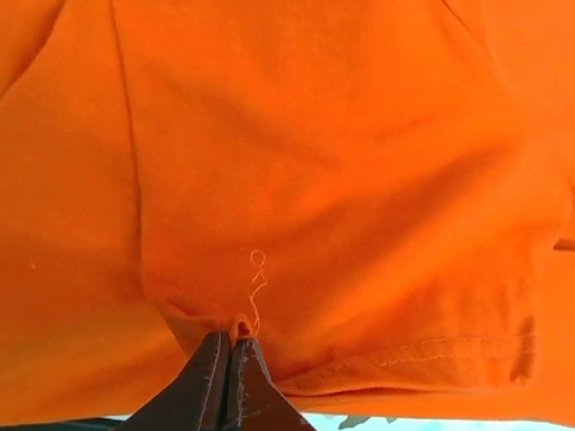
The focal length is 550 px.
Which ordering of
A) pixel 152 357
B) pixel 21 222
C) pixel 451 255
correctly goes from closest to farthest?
1. pixel 21 222
2. pixel 152 357
3. pixel 451 255

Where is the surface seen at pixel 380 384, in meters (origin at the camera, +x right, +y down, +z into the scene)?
(0.036, 0.066, 0.211)

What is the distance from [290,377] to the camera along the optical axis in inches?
8.06

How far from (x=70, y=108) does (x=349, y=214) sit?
0.340ft

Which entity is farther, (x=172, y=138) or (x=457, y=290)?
(x=457, y=290)

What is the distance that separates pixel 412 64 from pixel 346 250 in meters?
0.069

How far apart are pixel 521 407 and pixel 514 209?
132mm

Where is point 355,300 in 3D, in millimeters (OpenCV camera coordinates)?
(25, 32, 203)

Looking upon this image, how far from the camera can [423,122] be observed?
0.206 meters

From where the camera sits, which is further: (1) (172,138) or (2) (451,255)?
(2) (451,255)

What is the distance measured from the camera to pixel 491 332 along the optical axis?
0.232 metres

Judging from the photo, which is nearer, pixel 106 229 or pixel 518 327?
pixel 106 229

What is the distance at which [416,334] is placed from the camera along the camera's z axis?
0.728 ft

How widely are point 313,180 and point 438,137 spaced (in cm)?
5.1

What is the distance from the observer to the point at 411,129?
205 millimetres

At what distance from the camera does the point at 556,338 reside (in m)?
0.286

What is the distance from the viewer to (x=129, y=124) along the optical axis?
175 millimetres

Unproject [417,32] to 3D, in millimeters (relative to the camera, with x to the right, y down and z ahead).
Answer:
(44, -62, 191)

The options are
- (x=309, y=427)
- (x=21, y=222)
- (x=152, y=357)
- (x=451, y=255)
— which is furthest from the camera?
(x=451, y=255)

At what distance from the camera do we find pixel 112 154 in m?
0.175

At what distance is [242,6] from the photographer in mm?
173

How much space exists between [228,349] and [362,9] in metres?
0.119

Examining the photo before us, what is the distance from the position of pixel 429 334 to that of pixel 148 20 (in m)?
0.158
